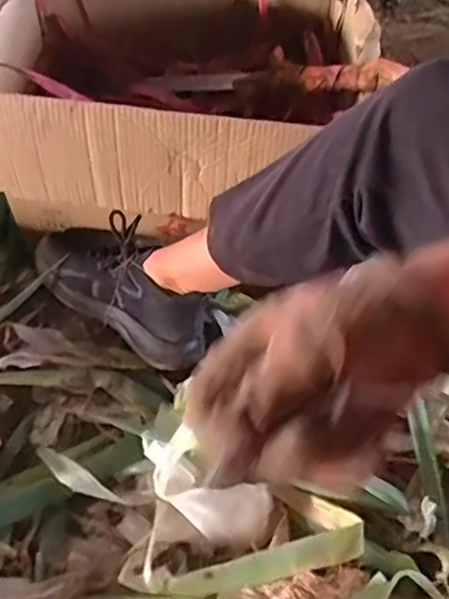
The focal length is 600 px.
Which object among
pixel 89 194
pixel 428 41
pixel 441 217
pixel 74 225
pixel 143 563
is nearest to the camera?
pixel 441 217

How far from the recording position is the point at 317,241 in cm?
58.7

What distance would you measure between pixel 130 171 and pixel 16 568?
1.377 feet

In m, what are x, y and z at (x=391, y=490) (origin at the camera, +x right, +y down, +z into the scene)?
(0.165, 0.188, 0.601)

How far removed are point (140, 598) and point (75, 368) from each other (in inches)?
10.63

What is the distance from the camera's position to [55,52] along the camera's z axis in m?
0.900

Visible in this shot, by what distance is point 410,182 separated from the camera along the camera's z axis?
46.1 centimetres

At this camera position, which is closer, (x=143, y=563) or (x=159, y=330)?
(x=143, y=563)

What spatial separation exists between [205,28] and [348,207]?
47.7 centimetres

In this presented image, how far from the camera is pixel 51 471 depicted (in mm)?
654

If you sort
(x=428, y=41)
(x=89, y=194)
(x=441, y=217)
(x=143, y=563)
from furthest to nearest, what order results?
1. (x=428, y=41)
2. (x=89, y=194)
3. (x=143, y=563)
4. (x=441, y=217)

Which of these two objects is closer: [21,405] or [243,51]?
[21,405]

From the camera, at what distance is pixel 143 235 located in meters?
0.790

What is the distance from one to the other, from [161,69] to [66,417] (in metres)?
0.531

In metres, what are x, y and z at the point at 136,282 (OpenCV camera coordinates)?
(-0.105, -0.021, 0.719)

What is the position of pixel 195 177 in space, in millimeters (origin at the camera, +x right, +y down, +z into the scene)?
(-32, -133, 655)

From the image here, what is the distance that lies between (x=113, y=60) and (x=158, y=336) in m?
0.467

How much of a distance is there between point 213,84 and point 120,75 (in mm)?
203

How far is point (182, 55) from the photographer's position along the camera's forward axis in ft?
2.905

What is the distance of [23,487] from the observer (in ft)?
2.167

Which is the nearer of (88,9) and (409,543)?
(409,543)

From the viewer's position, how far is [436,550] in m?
0.573

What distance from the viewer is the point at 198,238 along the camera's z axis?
2.186 feet
